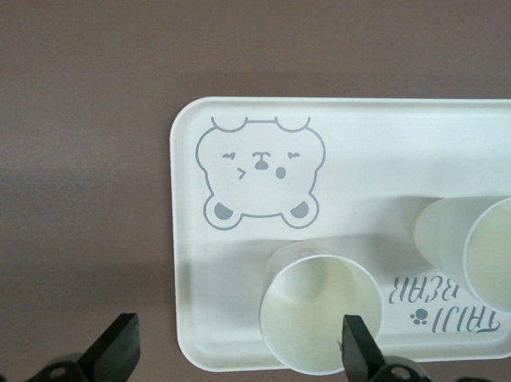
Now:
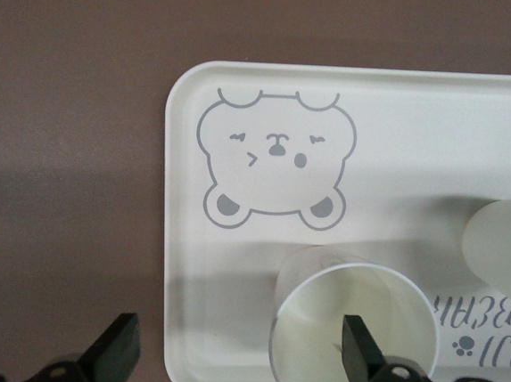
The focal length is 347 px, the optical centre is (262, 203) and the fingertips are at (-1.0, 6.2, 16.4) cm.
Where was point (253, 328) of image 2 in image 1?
[248, 310]
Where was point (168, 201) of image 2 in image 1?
[175, 210]
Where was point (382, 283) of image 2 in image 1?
[346, 270]
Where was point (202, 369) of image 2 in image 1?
[208, 345]
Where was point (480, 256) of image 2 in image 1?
[426, 244]
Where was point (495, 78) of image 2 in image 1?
[433, 102]
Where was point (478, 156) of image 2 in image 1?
[424, 163]
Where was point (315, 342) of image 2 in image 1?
[296, 317]
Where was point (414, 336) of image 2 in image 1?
[370, 311]
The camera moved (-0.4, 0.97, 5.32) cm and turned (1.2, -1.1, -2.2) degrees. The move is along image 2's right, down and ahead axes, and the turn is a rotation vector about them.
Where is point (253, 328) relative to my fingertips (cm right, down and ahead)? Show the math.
Match in image 1: (248, 310)
Lens distortion: small
With the camera's turn undone = (248, 310) rotated by (-1.2, 1.1, 2.2) degrees = (250, 317)
Parallax in y = 317 - 328 = -11 px
Pixels from centre = 317 - 203 = 114 px
Depth = (focal length * move down - pixels from centre * move ahead) / parallax = (347 * 0.97 - 114 * 5.32) / (-11) = (336.59 - 606.48) / (-11) = -269.89 / (-11) = 24.5 cm
Right of the camera = (x - centre x) * depth / focal length = (253 - 262) * 24.5 / 347 = -0.6 cm
Down from the camera = (y - centre y) * depth / focal length = (328 - 203) * 24.5 / 347 = 8.8 cm
Offset = (right, down, depth) - fingertips = (-0.6, 8.8, 24.5) - (-1.0, 6.2, 16.4) = (0.4, 2.6, 8.1) cm
Would closing now pinch that exact spot? no
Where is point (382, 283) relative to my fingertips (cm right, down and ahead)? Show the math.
Match in image 1: (346, 270)
Lens distortion: small
With the camera's turn undone = (346, 270) rotated by (-1.2, 1.1, 2.2) degrees = (351, 281)
Parallax in x = 351 - 382 = -31 px
Pixels from centre = 351 - 262 = 89 px
Depth = (focal length * move right - pixels from centre * move ahead) / parallax = (347 * (-0.4) - 89 * 5.32) / (-31) = (-138.8 - 473.48) / (-31) = -612.28 / (-31) = 19.8 cm
Right of the camera = (x - centre x) * depth / focal length = (382 - 262) * 19.8 / 347 = 6.8 cm
Down from the camera = (y - centre y) * depth / focal length = (283 - 203) * 19.8 / 347 = 4.6 cm
Offset = (right, down, depth) - fingertips = (6.8, 4.6, 19.8) - (-1.0, 6.2, 16.4) = (7.8, -1.6, 3.4) cm
Would closing now pinch that exact spot? no
